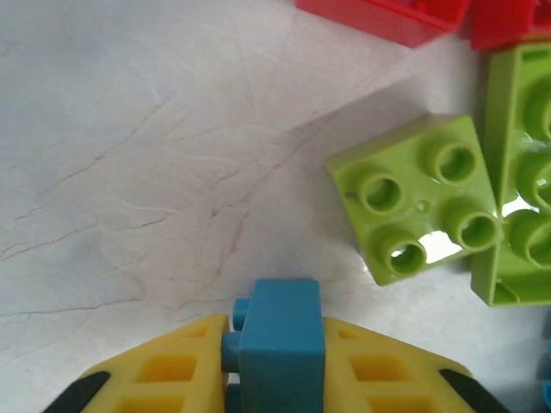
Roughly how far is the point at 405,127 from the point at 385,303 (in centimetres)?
5.3

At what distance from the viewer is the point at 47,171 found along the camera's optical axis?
0.314 feet

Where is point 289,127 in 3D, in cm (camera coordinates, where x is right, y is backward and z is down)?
(0.5, -9.1, -2.1)

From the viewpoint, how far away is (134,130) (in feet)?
0.302

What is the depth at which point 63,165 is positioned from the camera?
0.312ft

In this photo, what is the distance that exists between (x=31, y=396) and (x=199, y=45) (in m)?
0.130

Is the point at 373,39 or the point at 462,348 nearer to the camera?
the point at 373,39

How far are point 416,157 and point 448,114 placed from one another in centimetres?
2.6

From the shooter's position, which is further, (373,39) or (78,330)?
(78,330)

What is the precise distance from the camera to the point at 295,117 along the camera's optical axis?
90 millimetres

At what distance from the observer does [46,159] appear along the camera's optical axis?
0.311ft

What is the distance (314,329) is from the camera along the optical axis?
7.8 cm

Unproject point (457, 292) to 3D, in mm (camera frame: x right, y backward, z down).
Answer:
(57, -103, 26)

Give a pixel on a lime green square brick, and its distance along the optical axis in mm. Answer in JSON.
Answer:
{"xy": [414, 206], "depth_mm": 76}

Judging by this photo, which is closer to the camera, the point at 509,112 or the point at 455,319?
the point at 509,112

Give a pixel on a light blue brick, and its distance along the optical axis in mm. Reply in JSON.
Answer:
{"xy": [281, 366], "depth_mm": 72}

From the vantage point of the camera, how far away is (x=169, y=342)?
74 millimetres

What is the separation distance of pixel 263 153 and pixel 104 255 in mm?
58

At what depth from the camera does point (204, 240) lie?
3.94 inches
